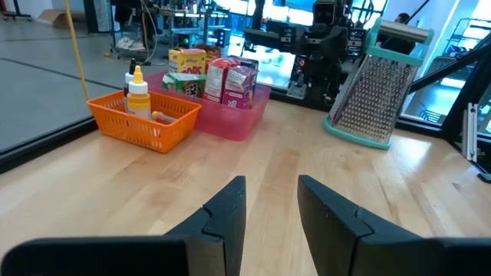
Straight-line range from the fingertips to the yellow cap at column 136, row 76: thirty-five centimetres.
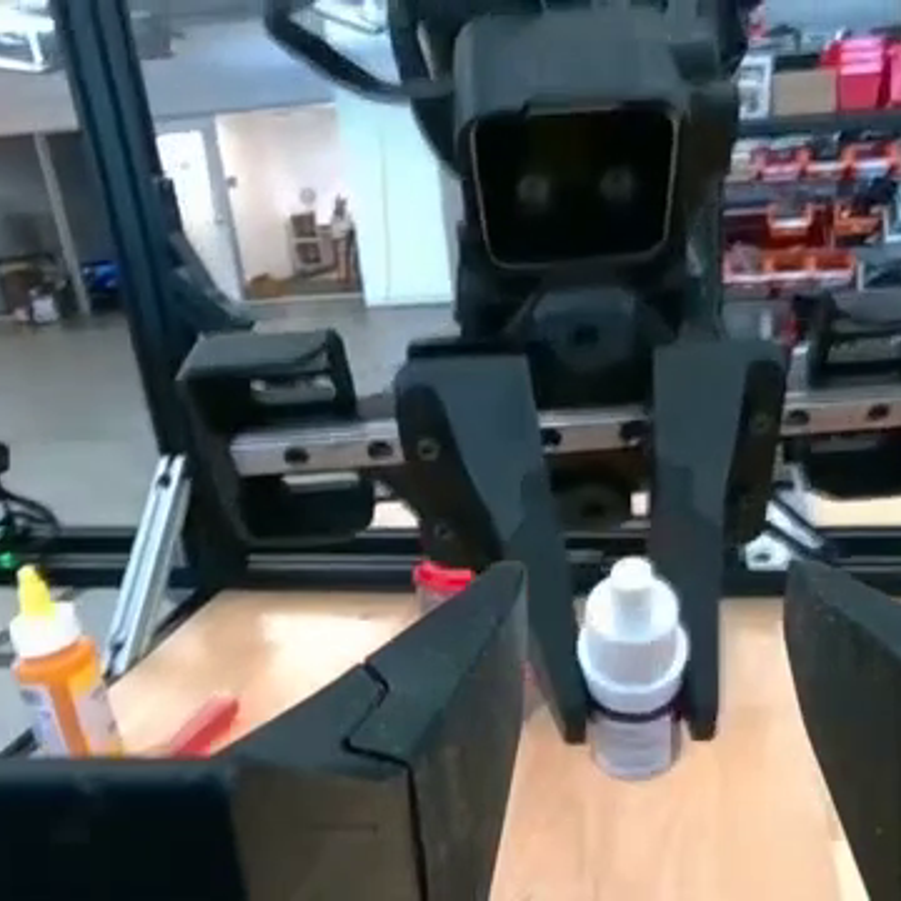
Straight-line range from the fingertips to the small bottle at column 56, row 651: thirty-eight centimetres.
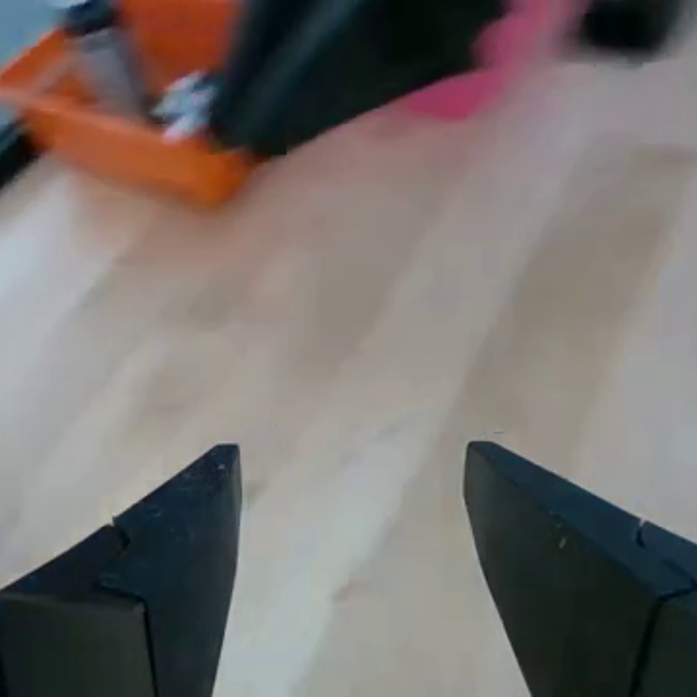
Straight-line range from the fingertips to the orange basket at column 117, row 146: twenty-six centimetres.
